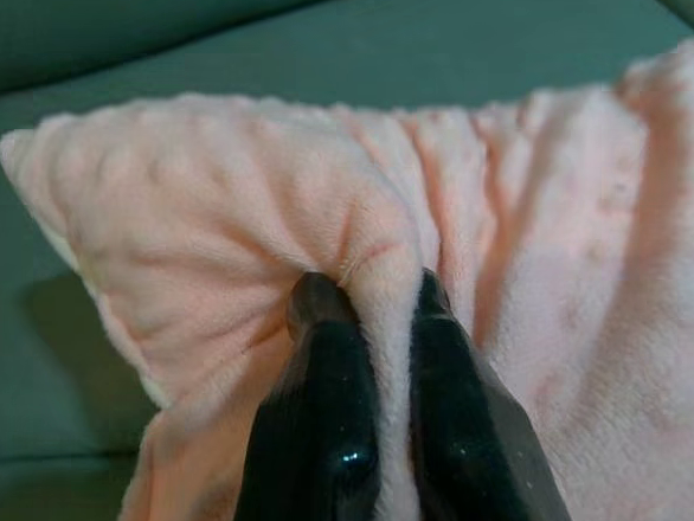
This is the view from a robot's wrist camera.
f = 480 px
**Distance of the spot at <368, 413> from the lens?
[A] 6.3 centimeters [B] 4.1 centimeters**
A

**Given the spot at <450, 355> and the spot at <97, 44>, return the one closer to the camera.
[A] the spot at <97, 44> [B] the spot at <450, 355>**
B

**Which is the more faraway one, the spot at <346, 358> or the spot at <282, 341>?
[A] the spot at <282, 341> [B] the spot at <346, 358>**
A

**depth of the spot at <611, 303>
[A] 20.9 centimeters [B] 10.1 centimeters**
B

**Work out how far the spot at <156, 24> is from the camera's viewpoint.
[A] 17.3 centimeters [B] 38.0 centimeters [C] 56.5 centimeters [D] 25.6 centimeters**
B

